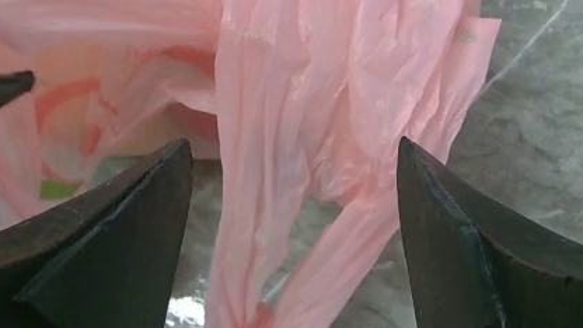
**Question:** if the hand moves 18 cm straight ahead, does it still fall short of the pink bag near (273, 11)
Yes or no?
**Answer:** no

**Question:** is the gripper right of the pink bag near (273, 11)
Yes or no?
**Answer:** yes

